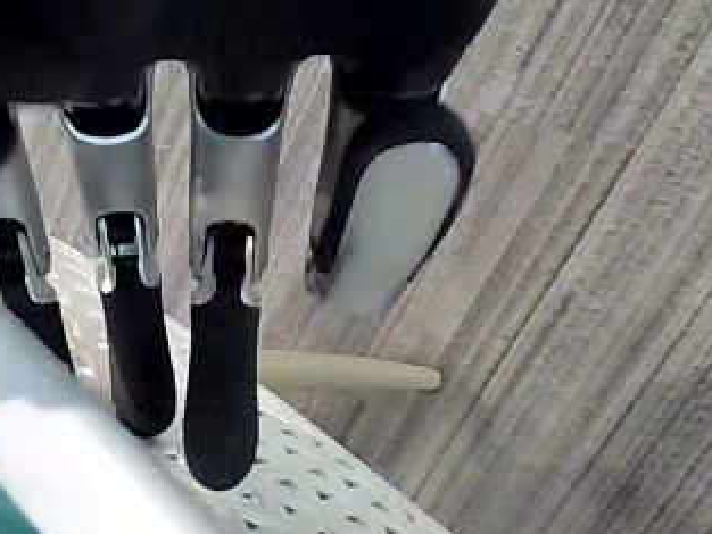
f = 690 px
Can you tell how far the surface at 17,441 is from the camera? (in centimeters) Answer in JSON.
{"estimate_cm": 7.7}

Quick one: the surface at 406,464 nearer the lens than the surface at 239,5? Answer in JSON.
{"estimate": false}

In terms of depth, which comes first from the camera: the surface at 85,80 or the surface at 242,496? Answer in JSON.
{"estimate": "surface at 85,80"}

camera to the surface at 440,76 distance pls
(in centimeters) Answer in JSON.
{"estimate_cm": 8.2}

